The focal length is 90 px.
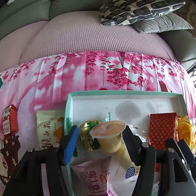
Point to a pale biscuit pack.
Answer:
(49,128)

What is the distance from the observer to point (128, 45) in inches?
10.72

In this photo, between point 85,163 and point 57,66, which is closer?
point 85,163

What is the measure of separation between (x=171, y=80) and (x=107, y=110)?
0.820ft

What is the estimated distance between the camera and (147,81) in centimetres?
21.5

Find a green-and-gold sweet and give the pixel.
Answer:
(88,135)

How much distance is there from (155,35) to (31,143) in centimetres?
63.2

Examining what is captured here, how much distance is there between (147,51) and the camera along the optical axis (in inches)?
10.96

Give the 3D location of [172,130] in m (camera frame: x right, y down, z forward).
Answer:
(0.141, 0.058, 0.124)

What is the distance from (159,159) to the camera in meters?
0.057

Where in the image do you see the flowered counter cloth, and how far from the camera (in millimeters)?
(100, 72), 210 millimeters

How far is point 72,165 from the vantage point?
115 mm

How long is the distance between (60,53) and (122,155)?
11.79 inches

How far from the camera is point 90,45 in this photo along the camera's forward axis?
0.259 metres

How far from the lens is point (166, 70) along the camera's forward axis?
24.7 centimetres

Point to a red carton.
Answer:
(10,120)

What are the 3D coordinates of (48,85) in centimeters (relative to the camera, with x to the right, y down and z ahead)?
(-11.1, -2.8, 18.5)

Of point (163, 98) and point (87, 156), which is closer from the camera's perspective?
point (87, 156)

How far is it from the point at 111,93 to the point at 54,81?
0.414 ft

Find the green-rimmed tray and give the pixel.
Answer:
[182, 102]

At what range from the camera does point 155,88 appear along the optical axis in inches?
8.24

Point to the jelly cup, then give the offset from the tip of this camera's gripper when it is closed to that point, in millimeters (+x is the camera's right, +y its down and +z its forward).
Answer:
[107, 135], offset (9, 2, -25)

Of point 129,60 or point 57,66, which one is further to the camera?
point 129,60
